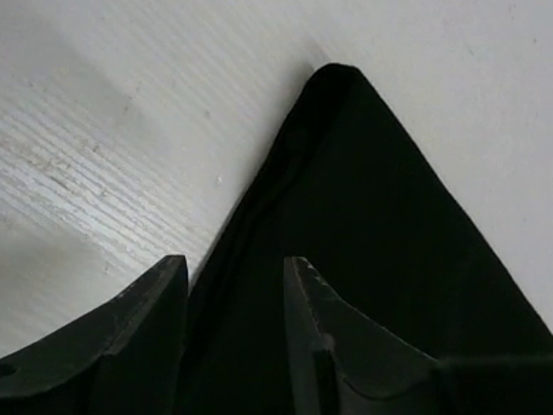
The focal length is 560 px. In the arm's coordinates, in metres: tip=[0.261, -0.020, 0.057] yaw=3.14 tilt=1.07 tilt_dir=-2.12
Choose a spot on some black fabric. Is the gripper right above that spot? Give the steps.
Black fabric: pixel (344, 196)
Where the gripper would land: (132, 253)
Gap right in the image ~ 0.108 m
Gap up in the image ~ 0.017 m
Image right, in the arm's axes = (cos(yaw), sin(yaw)) = (cos(3.14), sin(3.14)) = (-1.000, 0.002)
Image up, in the arm's axes = (-sin(yaw), cos(yaw)) = (-0.002, -1.000)
Move = gap right * image right + gap up * image up = 0.108 * (-1.000, 0.002) + 0.017 * (-0.002, -1.000) = (-0.108, -0.017) m
Target = tip + move = (0.261, -0.020) + (-0.108, -0.017) = (0.153, -0.037) m
Distance to move = sqrt((-0.108)**2 + (-0.017)**2) = 0.109 m
Lined up (within 0.02 m)? 0.109 >= 0.02, so no
